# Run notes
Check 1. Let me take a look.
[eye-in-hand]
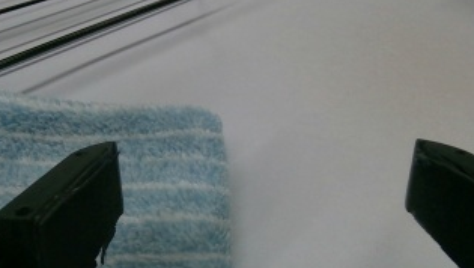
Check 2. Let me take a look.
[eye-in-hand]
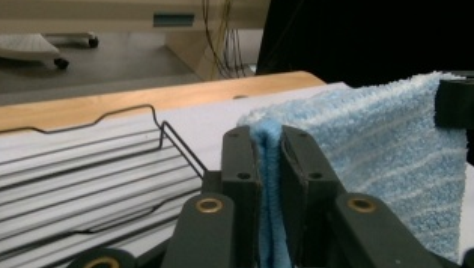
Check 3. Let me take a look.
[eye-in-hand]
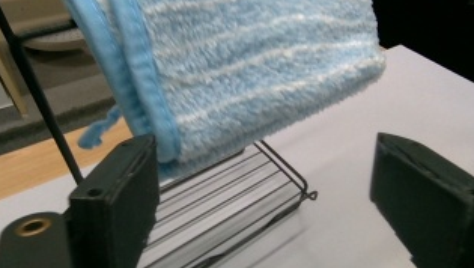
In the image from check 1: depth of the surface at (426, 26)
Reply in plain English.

Measured from the camera, the surface at (426, 26) is 11.2 inches away.

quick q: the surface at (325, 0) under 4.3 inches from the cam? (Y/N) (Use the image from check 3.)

N.

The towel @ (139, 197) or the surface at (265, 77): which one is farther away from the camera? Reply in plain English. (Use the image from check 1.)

Of the two, the towel @ (139, 197) and the surface at (265, 77), the farther is the surface at (265, 77).

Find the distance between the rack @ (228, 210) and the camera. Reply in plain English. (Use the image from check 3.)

Measured from the camera, the rack @ (228, 210) is 14.8 inches away.

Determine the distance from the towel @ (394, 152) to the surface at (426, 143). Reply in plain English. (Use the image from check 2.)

The actual distance between the towel @ (394, 152) and the surface at (426, 143) is close to 0.7 inches.

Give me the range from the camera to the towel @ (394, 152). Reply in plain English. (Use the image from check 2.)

In camera coordinates, the towel @ (394, 152) has a depth of 6.2 inches.

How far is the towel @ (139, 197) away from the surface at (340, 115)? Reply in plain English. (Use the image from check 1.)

The distance of the towel @ (139, 197) from the surface at (340, 115) is about 5.3 inches.

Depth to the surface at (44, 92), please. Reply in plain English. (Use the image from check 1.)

Looking through the camera, the surface at (44, 92) is about 7.2 inches away.

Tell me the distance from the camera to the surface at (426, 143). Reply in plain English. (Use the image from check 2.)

The distance from the camera to the surface at (426, 143) is 6.4 inches.

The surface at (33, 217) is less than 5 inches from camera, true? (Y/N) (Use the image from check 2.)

N.

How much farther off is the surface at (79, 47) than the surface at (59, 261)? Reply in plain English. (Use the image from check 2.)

Along the optical axis, the surface at (79, 47) lies beyond the surface at (59, 261) by 64.7 inches.

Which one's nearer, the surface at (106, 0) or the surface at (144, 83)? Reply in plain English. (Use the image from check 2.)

Of the surface at (106, 0) and the surface at (144, 83), the camera is closer to the surface at (106, 0).

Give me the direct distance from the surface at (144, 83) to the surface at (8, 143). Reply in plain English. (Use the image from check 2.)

The actual distance between the surface at (144, 83) and the surface at (8, 143) is close to 56.0 inches.

